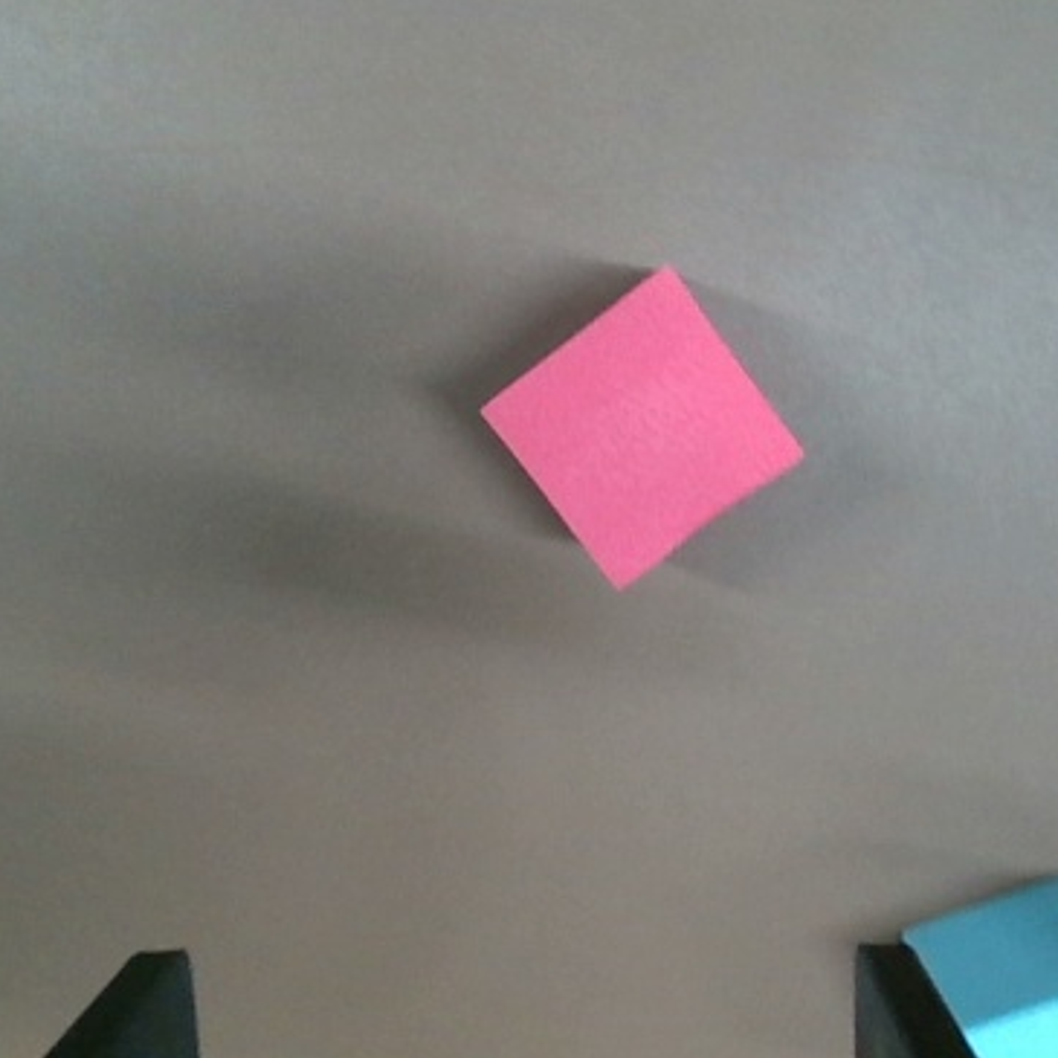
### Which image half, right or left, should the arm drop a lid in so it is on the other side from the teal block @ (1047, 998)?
left

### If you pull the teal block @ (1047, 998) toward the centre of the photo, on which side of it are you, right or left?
left

